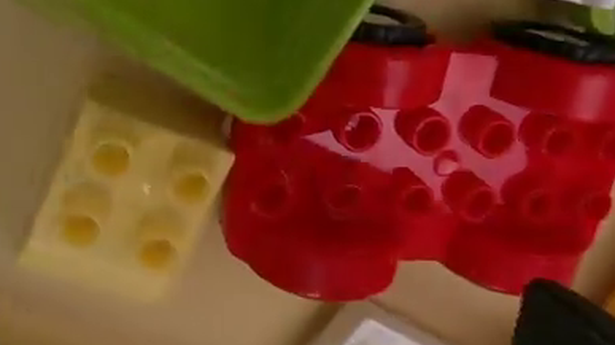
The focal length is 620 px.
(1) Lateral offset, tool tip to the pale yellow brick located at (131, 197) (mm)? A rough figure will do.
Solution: 27 left
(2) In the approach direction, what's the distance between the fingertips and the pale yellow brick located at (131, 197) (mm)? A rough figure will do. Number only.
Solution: 42
